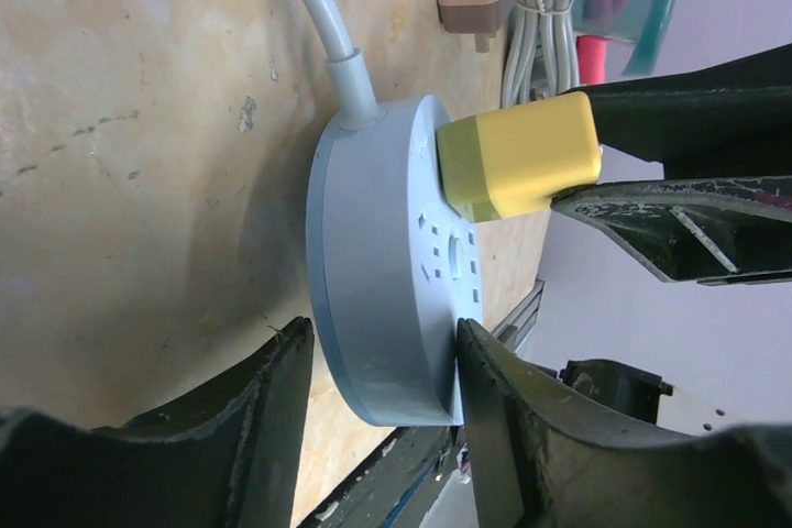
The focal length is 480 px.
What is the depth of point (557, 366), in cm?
76.7
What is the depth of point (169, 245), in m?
0.111
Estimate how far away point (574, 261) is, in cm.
72.8
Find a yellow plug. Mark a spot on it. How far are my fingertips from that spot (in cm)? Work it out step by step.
Where the fingertips would meet: at (383, 325), depth ≈ 14.9 cm
Yellow plug: at (519, 151), depth ≈ 13.7 cm
Ahead = object depth - fingertip depth = 13.7 - 14.9 = -1.2 cm
Right of the fingertips ≈ 4.0 cm
Down from the fingertips ≈ -5.2 cm
Distance = √(ahead² + right² + down²) = √((-1.2)² + 4.0² + (-5.2)²) = 6.7 cm
